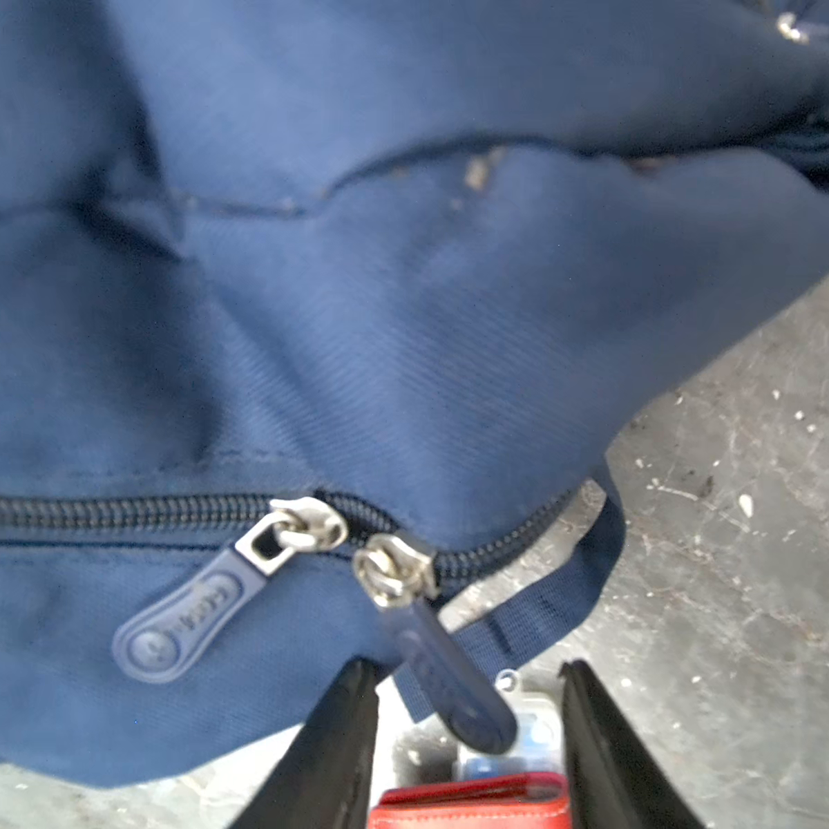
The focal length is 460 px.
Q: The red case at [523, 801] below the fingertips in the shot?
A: Yes.
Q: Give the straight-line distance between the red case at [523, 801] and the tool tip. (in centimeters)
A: 11.1 centimetres.
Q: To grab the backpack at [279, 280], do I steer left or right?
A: Pretty sure it's left.
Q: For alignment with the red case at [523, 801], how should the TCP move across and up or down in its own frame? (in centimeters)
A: It's 1.5 centimetres right and 10.5 centimetres down.
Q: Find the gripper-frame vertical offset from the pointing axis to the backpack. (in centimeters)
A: Jog 7.6 centimetres up.
